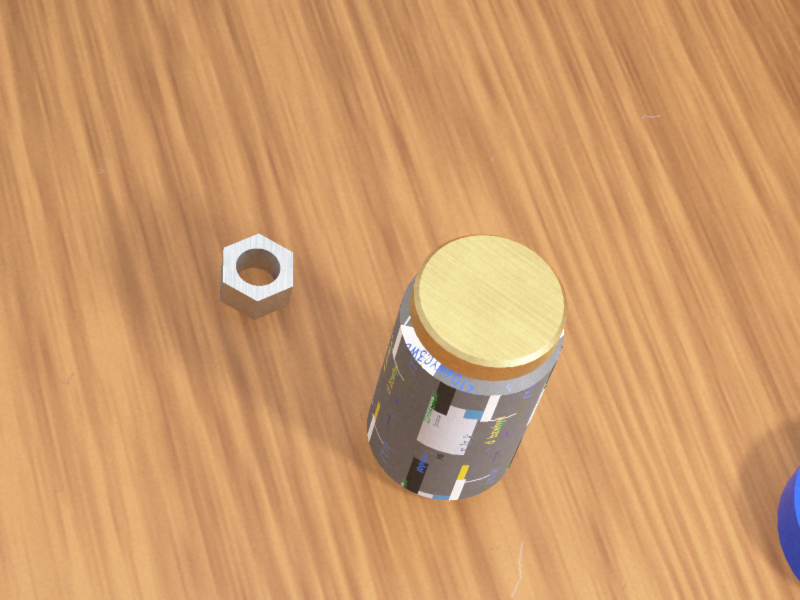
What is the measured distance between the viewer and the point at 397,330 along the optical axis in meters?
0.798

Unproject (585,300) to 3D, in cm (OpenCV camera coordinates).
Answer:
(8.9, 0.0, 93.5)

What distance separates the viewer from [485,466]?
838mm

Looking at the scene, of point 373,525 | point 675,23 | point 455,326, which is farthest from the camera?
point 675,23

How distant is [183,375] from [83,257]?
7.7 cm

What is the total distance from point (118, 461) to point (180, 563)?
55 millimetres

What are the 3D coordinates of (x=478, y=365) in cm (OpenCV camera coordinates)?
(3.1, 2.6, 76.6)

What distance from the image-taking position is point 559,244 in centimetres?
95.0

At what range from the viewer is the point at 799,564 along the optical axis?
2.847 feet

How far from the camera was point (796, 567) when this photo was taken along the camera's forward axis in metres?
0.871

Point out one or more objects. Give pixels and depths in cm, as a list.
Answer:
- nut [262,259]: 90.9 cm

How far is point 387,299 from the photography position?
918 millimetres

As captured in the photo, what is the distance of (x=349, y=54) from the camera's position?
3.255ft

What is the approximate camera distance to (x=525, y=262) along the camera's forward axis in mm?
792

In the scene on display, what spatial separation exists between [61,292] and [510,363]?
0.775 feet

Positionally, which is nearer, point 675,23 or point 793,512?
point 793,512

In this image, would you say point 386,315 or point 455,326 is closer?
point 455,326

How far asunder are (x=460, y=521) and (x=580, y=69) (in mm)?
272
